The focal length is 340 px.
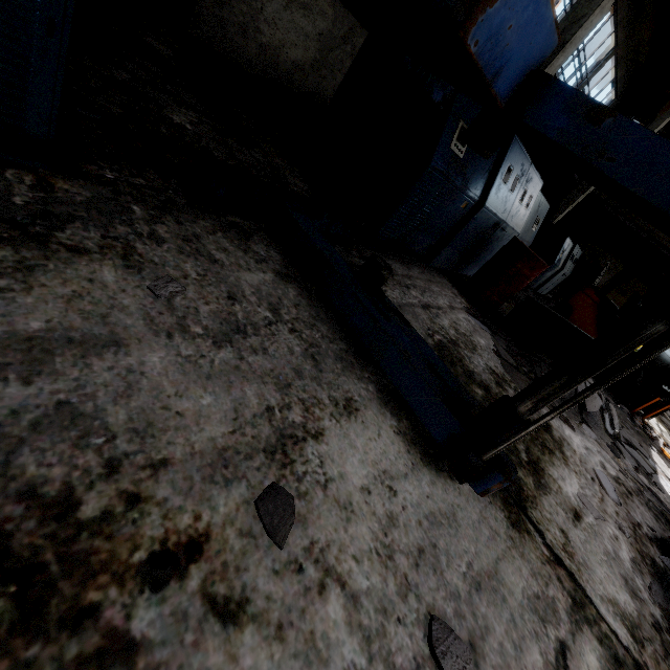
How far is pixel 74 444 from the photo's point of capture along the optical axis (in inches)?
37.9

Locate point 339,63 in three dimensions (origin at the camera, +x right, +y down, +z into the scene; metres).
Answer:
(0.11, -6.25, 7.71)

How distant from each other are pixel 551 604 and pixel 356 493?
4.03 feet

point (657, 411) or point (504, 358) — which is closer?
point (504, 358)

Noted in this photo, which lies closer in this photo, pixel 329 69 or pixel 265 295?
pixel 265 295

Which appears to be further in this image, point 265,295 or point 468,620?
point 265,295

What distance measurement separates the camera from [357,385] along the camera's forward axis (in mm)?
1945

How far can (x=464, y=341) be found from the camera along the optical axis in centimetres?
360

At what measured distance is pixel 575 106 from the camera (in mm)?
1352

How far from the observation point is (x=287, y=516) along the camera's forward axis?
116 centimetres

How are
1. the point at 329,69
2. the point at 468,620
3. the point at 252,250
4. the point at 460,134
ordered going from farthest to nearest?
1. the point at 329,69
2. the point at 460,134
3. the point at 252,250
4. the point at 468,620

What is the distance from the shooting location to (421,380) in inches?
72.6

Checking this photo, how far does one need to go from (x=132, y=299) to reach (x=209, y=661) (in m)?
1.25

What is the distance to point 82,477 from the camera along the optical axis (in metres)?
0.92

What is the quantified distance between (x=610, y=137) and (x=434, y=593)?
1.91m

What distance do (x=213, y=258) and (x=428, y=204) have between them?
2823mm

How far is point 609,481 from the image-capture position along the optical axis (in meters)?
3.38

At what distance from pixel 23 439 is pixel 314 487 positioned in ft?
3.05

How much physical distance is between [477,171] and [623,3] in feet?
45.3

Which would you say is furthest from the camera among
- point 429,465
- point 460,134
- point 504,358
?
point 504,358

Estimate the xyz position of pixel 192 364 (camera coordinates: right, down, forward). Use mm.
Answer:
(-586, 122, 1374)

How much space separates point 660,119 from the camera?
1303cm

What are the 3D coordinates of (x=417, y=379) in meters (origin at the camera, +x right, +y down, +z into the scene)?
(0.46, 0.25, 1.86)
